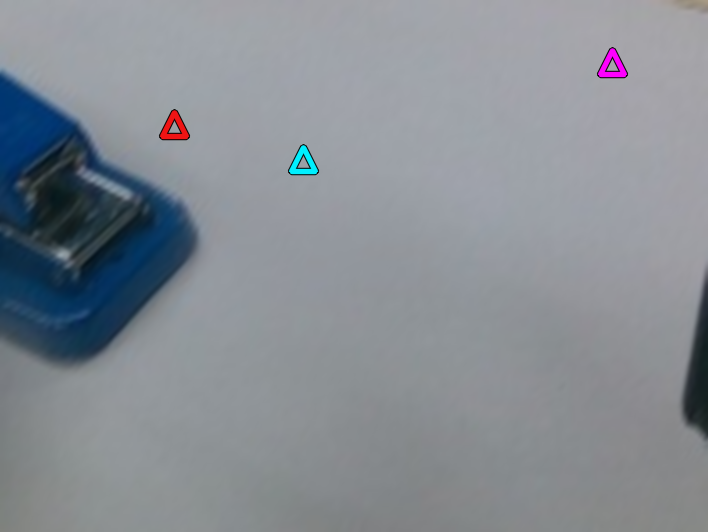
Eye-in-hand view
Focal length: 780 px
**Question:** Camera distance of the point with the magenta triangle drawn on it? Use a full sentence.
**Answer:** The point with the magenta triangle drawn on it has a depth from the camera of 247 mm.

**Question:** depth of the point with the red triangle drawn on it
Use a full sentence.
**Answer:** The distance from the camera to the point with the red triangle drawn on it comes out to 224 mm.

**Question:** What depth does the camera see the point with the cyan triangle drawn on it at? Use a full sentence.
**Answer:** The point with the cyan triangle drawn on it is at a depth of 213 mm.

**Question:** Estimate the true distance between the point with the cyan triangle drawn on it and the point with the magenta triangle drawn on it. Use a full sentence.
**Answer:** The point with the magenta triangle drawn on it lies at a distance from the point with the cyan triangle drawn on it of about 104 mm.

